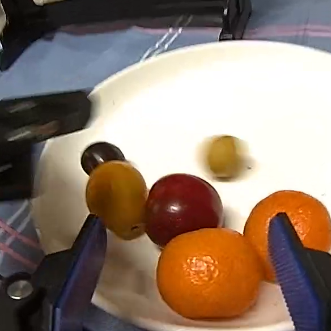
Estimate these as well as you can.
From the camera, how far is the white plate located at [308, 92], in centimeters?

Around 26.7 cm.

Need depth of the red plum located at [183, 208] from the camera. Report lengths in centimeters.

Around 16.6 cm.

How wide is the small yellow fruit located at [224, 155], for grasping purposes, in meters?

Around 0.024 m.

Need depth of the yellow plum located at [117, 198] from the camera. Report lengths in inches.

Around 7.3 in.

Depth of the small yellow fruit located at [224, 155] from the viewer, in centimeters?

Around 21.2 cm.

